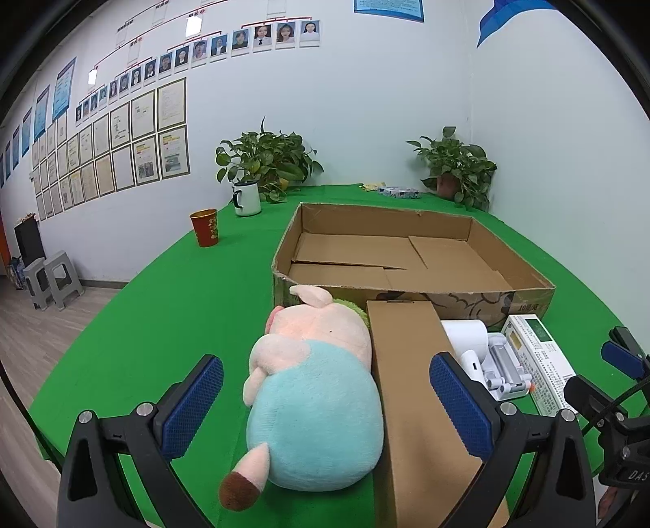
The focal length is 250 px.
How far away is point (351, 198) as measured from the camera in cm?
98.2

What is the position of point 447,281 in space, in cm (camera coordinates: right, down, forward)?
(21.3, -0.2, 40.1)

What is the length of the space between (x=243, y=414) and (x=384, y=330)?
155 millimetres

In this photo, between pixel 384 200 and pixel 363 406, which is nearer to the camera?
pixel 363 406

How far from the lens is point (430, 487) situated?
0.10 metres

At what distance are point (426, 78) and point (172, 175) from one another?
5.202 feet

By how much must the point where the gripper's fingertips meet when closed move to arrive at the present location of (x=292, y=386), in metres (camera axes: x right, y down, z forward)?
(-0.019, 0.027, 0.010)

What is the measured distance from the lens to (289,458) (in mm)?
115

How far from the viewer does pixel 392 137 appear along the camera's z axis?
1.16m

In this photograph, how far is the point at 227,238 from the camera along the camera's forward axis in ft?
1.90

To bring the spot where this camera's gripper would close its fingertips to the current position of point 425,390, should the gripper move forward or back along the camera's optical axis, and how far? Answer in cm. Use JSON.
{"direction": "forward", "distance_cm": 4.1}

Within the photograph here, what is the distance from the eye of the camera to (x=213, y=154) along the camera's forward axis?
3.909 feet

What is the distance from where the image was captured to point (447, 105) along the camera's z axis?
3.362 feet

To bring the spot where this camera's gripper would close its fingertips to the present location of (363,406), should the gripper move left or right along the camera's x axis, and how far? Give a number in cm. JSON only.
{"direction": "right", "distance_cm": 2.4}

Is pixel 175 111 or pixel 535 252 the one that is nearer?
pixel 535 252

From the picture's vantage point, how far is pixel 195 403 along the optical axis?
77mm

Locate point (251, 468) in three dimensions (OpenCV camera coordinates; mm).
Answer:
(-39, 99, 103)

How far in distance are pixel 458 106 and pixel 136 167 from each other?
2.02 meters

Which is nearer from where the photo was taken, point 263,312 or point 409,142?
point 263,312

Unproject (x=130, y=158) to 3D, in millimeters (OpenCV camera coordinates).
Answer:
(-1300, -826, 1136)

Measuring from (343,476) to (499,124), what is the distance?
1316 mm

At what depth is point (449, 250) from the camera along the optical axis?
1.756 feet

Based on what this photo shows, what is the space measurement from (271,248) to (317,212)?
0.16 meters

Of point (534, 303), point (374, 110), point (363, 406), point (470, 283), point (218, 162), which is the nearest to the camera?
point (363, 406)

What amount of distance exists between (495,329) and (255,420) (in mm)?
339

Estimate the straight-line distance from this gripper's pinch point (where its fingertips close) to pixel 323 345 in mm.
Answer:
45

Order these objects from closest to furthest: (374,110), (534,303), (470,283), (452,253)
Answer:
(534,303) < (470,283) < (452,253) < (374,110)
